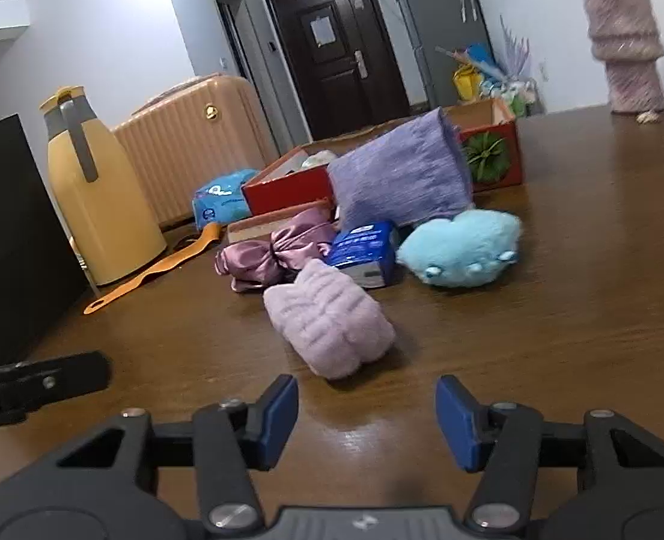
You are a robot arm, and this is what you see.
the brown wooden table @ 635,302 depth estimate = 22.0 cm.
distance from the brown wooden table @ 635,302 to the shiny pink satin pouch @ 270,254 = 30.2 cm.
the shiny pink satin pouch @ 270,254 z distance from camera = 40.7 cm.
measured depth of the red cardboard box @ 283,195 = 51.9 cm.
the spot at pixel 312,288 distance from lens = 27.0 cm.
